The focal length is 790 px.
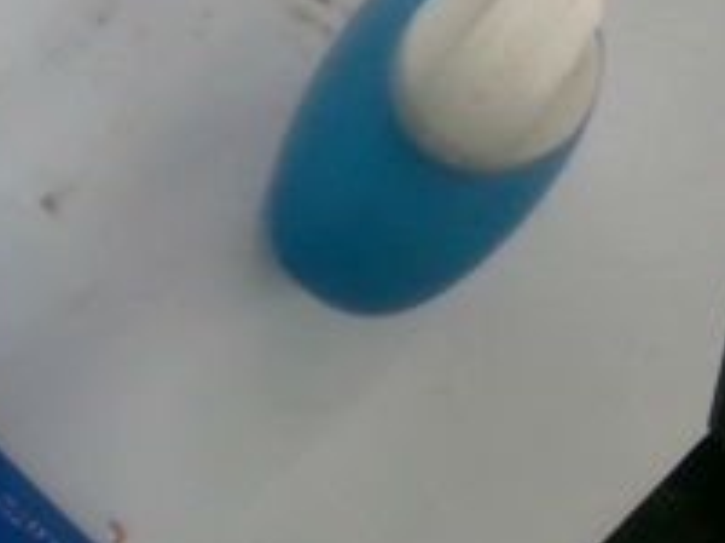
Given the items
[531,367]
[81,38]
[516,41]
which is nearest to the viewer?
[516,41]

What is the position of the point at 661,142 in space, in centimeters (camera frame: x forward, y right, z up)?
(33.4, 11.9, 5.2)

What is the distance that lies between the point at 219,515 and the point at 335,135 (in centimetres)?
21.3

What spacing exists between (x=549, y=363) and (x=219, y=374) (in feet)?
0.438

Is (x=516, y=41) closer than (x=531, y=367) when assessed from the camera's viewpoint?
Yes

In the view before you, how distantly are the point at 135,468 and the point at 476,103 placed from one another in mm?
237

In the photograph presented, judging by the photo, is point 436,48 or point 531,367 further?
point 531,367

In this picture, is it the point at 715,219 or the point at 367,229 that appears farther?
the point at 715,219

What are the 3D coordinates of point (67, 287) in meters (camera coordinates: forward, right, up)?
(0.302, -0.118, -0.007)

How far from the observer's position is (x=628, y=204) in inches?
13.13

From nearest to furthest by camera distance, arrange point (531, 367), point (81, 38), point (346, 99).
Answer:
1. point (346, 99)
2. point (81, 38)
3. point (531, 367)

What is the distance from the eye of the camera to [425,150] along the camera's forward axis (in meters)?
0.139

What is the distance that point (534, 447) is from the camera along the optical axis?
0.333 m

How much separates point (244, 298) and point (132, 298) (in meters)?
0.045

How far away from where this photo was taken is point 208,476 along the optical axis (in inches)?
12.35

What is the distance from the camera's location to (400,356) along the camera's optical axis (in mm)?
323

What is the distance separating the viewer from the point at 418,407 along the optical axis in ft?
1.066

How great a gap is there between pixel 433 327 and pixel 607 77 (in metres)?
0.123

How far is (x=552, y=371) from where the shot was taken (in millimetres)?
332

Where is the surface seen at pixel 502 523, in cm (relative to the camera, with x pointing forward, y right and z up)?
(33.2, 5.5, -10.2)

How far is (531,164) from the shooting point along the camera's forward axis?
0.469 ft

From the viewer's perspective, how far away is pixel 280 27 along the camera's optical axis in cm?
31.0

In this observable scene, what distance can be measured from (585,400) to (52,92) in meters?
0.248
